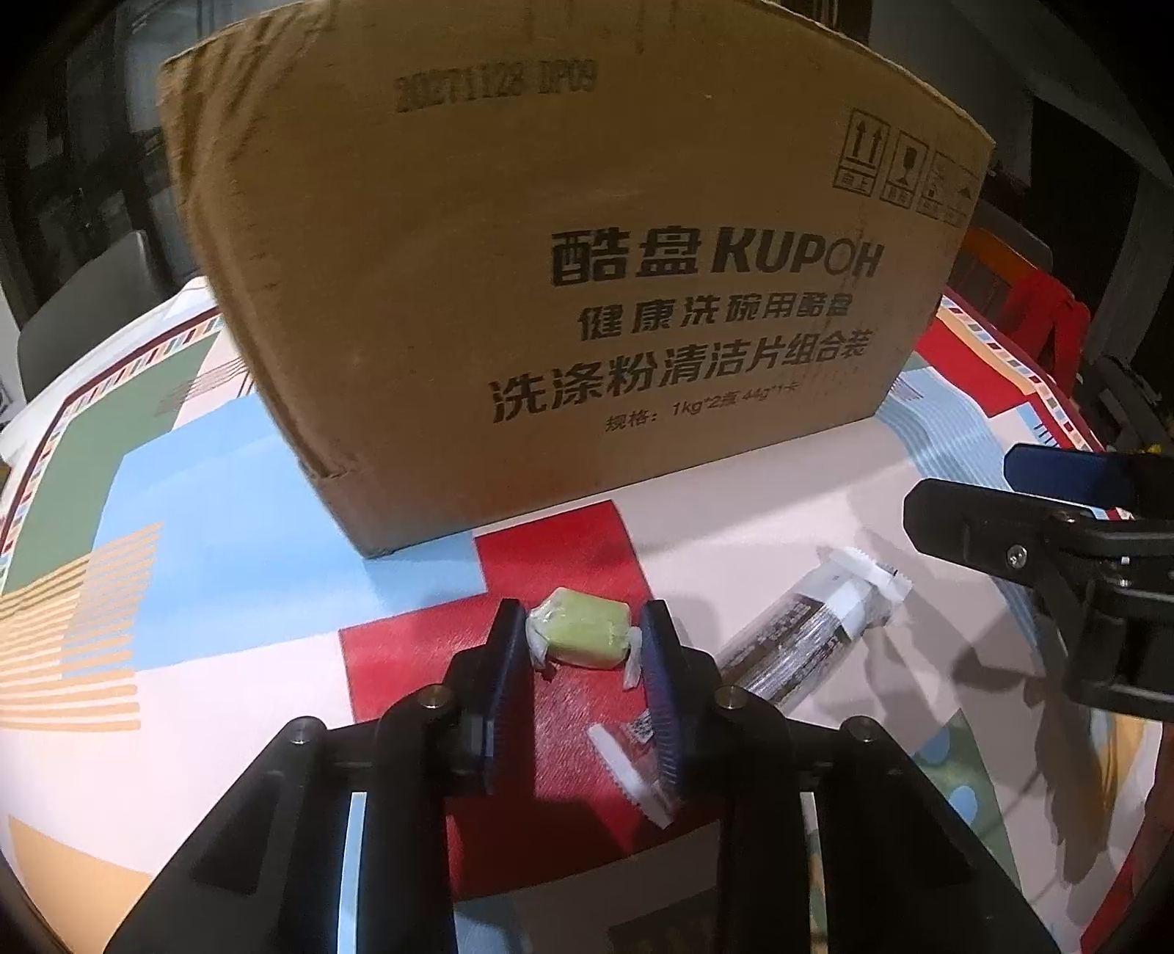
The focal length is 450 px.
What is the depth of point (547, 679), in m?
0.115
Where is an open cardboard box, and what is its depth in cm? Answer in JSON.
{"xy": [557, 279], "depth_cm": 8.3}
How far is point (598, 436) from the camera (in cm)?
12.7
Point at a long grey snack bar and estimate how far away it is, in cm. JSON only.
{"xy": [800, 624], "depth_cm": 11.0}
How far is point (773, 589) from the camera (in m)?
0.133
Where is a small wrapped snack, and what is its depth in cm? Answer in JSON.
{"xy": [632, 764], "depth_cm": 9.4}
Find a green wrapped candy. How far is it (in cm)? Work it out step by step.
Location: (579, 632)
Edge pixels: (580, 668), (594, 595)
Size in pixels = √((594 - 580)² + (668 - 595)²) = 74 px
Actual size ≈ 2.0 cm
Distance = focal length × actual size / size in pixels = 450 × 2.0 / 74 = 12.2 cm
